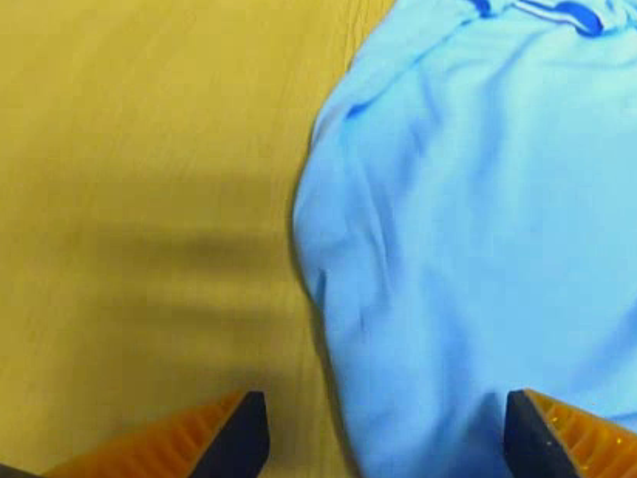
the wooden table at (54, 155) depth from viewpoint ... 10 inches
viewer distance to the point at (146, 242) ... 8 inches
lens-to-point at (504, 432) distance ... 6 inches
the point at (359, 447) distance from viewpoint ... 6 inches
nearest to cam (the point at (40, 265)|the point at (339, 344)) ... the point at (339, 344)
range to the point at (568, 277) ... 7 inches
